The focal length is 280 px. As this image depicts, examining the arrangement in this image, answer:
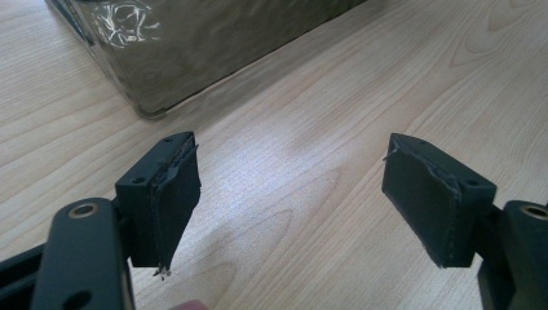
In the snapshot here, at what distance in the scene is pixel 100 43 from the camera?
120 mm

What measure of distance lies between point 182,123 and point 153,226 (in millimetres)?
104

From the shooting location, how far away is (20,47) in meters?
0.181

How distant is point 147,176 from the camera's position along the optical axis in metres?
0.074

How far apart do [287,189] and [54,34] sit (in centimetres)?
19.0

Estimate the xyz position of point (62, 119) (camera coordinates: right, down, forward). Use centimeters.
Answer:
(-12.2, -2.1, 16.0)

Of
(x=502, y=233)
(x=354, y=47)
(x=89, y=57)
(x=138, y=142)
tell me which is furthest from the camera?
(x=354, y=47)

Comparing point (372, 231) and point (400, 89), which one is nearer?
point (372, 231)

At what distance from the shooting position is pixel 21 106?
0.528 ft

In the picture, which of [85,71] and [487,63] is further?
[487,63]

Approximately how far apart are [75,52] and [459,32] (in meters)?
0.301

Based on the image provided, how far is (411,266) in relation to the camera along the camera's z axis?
0.143 metres

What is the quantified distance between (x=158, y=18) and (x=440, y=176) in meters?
0.128

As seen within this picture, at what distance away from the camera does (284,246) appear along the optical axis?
141 mm

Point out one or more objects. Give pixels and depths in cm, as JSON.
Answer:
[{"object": "box", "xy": [194, 44], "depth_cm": 14.8}]

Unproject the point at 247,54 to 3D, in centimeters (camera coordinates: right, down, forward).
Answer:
(-1.8, -6.6, 18.5)

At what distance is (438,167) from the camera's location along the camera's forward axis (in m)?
0.081

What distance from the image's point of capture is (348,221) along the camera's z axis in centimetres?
15.1
